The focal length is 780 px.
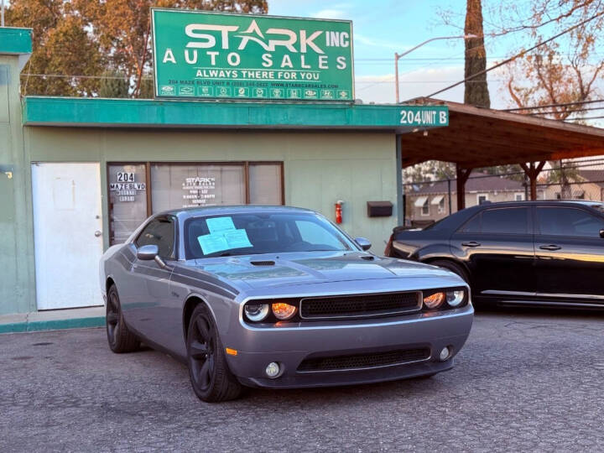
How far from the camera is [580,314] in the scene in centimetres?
1014

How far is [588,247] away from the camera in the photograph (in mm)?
9344

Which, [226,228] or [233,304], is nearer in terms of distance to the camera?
[233,304]

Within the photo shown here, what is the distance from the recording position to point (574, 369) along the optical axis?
6.45 meters

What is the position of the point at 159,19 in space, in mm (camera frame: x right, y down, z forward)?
(-2239, -3256, 12258)

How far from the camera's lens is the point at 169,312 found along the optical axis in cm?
635

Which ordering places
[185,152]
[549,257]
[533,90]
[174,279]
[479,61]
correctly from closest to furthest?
[174,279] < [549,257] < [185,152] < [479,61] < [533,90]

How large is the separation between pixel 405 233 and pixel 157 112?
4.11m

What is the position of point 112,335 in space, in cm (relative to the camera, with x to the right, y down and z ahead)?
(-199, 114, 818)

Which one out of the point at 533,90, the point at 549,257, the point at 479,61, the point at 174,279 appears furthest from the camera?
the point at 533,90

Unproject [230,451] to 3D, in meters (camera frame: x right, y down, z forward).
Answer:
(-0.41, 1.30, 4.49)

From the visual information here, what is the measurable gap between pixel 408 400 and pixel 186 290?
6.08 ft

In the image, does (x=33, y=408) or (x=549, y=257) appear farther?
(x=549, y=257)

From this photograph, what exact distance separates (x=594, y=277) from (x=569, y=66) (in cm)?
2660

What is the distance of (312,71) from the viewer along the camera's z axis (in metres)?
13.1

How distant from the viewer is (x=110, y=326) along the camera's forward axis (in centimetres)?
830

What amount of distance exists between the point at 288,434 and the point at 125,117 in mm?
7686

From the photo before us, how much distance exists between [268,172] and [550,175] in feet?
128

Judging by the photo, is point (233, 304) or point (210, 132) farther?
point (210, 132)

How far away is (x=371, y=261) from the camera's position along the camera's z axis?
629 centimetres

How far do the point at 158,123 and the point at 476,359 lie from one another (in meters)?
6.61

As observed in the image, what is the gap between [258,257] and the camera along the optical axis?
21.0 ft

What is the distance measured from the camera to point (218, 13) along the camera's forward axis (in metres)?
12.5
